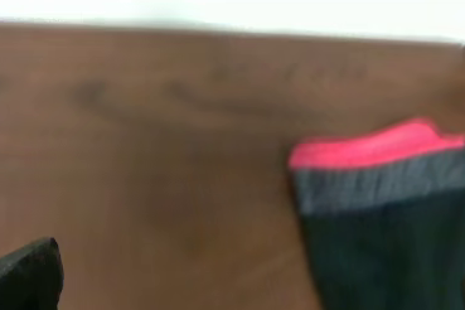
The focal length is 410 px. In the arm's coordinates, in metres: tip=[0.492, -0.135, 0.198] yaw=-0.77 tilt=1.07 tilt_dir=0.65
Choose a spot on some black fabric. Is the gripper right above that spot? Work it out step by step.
Black fabric: pixel (387, 250)
Going straight down, the gripper lands: below the image
Offset right in the image: about 0.156 m
Offset up in the image: about 0.085 m
Image right, in the arm's axes = (cos(yaw), sin(yaw)) = (cos(-0.77), sin(-0.77)) = (0.718, -0.696)
Image up, in the arm's axes = (-sin(yaw), cos(yaw)) = (0.696, 0.718)
Move = offset right * image right + offset up * image up = 0.156 * (0.718, -0.696) + 0.085 * (0.696, 0.718) = (0.171, -0.048) m
Goal = tip + move = (0.492, -0.135) + (0.171, -0.048) = (0.663, -0.183) m
Distance to move = sqrt(0.171^2 + (-0.048)^2) = 0.178 m
Lined up (within 0.02 m)? 0.178 >= 0.02, so no
